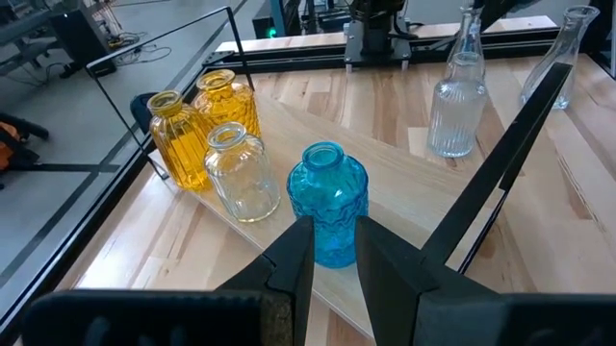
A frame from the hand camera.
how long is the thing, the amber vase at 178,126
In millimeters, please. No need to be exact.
approx. 116 mm
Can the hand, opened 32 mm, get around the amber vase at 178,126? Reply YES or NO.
NO
